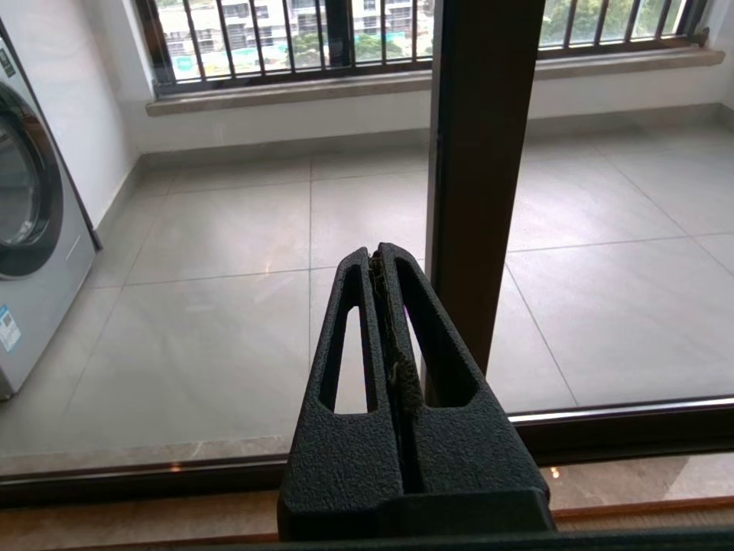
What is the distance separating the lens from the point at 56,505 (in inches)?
37.54

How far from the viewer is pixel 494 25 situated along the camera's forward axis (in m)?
0.452

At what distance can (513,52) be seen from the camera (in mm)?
469

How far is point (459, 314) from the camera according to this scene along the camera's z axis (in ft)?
2.205

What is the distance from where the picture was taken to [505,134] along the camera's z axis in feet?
1.697

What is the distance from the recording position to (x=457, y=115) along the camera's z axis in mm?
504

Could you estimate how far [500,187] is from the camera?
1.821 ft
